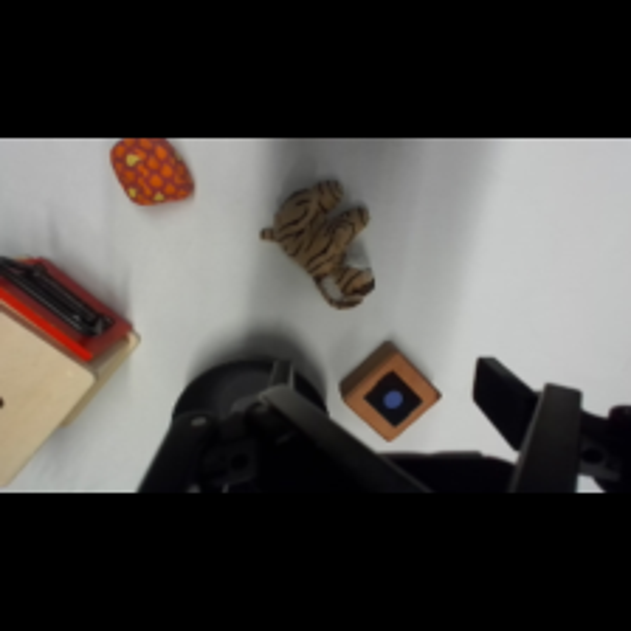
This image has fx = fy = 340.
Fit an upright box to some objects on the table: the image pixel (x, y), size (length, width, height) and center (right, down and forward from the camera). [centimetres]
tiger plush toy: [302, 226]; [12.3, 9.5, 7.5]; [2.0, -7.5, 36.0] cm
orange wooden block: [387, 392]; [9.6, 9.0, 3.7]; [9.0, 9.3, 42.6] cm

